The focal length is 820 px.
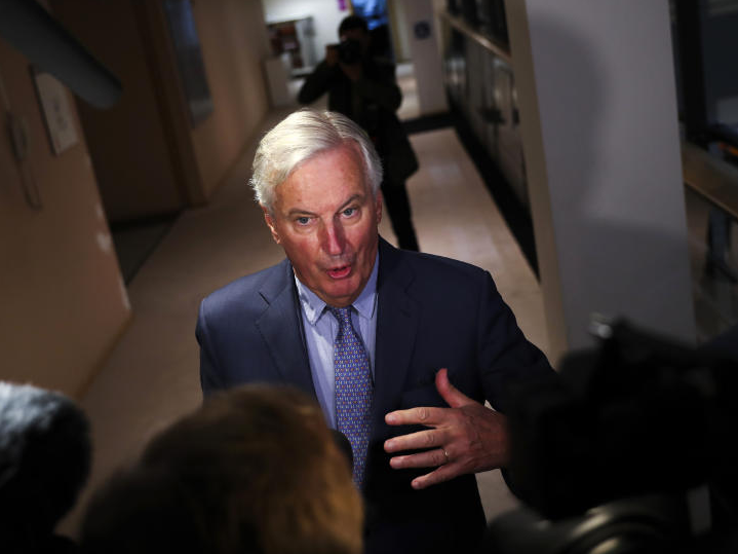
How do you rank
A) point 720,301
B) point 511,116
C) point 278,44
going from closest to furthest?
point 720,301 → point 511,116 → point 278,44

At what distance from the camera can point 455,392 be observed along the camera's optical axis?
144 cm

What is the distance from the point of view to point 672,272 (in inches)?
86.7

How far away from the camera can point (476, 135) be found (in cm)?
951

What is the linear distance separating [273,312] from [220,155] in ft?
26.9

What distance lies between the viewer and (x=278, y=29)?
20.0 metres

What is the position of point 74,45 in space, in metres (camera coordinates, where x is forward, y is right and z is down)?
(0.88, -0.32, -0.25)

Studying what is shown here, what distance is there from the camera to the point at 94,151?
818 centimetres

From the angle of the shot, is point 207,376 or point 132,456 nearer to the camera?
point 132,456

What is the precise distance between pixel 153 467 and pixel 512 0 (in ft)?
6.07

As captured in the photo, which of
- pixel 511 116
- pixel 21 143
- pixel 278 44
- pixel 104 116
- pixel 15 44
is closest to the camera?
pixel 15 44

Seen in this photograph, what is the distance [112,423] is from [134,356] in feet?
2.77

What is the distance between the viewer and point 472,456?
1357mm

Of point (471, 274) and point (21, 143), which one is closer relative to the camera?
point (471, 274)

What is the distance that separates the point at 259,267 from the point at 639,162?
13.8ft

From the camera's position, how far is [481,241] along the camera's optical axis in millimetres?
5883

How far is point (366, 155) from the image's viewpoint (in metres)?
1.62

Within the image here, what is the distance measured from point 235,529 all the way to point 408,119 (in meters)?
11.5

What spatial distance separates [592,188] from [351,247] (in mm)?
877

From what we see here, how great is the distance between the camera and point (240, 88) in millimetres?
11937

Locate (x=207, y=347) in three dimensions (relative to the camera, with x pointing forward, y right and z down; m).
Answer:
(1.68, -0.33, 0.15)

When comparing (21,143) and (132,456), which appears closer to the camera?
(132,456)

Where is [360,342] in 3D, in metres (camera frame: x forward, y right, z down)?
(1.60, -0.02, 0.13)
